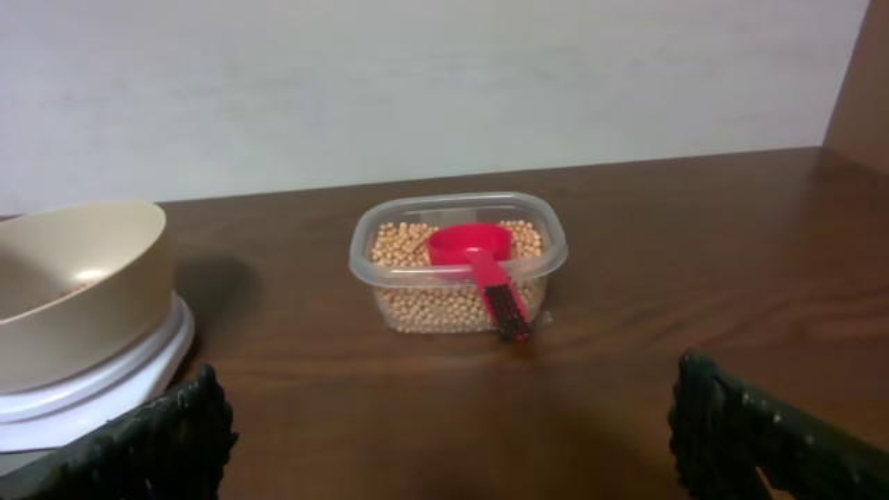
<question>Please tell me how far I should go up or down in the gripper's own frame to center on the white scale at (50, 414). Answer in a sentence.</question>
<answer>Measured in the wrist cam image, the white scale's vertical distance from the end effector's aim line is 139 millimetres down.</answer>
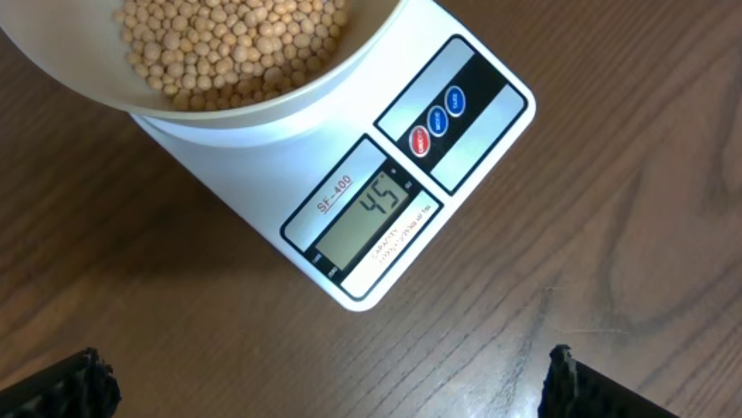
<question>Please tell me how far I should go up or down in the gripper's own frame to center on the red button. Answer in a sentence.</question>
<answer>Measured in the wrist cam image, the red button's vertical distance from the end effector's aim line is 3 millimetres up.</answer>
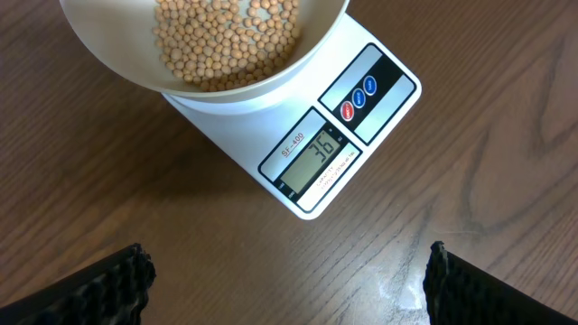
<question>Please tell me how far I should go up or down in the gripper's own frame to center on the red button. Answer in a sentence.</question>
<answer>Measured in the wrist cam image, the red button's vertical distance from the end effector's aim line is 7 millimetres up.</answer>
